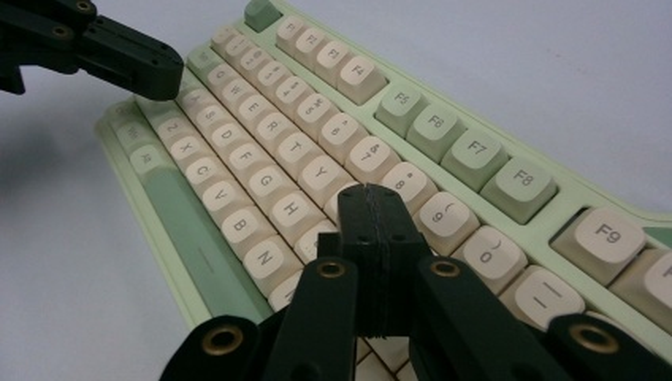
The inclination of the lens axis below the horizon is 56 degrees.
